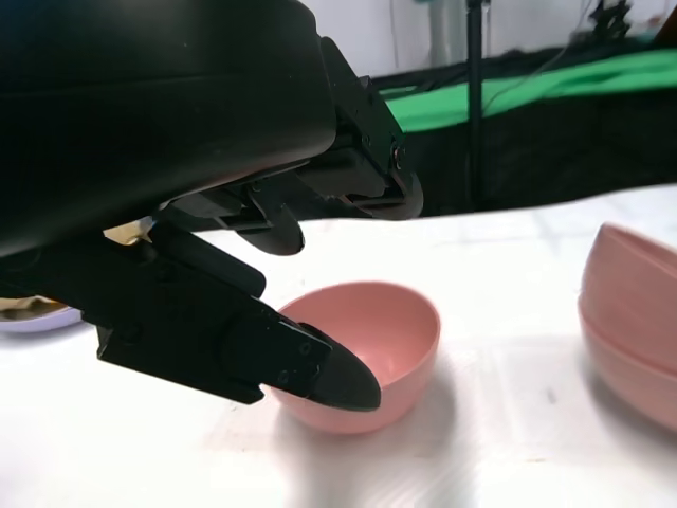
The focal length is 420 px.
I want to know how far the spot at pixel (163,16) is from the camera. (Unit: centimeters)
Around 6.3 centimeters.
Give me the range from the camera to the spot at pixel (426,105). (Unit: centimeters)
Around 81.4 centimeters.
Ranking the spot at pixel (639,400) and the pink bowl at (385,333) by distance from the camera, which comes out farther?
The pink bowl at (385,333).
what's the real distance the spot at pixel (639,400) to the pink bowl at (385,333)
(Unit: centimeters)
Around 15.3 centimeters.
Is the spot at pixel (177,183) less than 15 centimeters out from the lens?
Yes.
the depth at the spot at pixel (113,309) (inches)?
Around 3.1 inches.
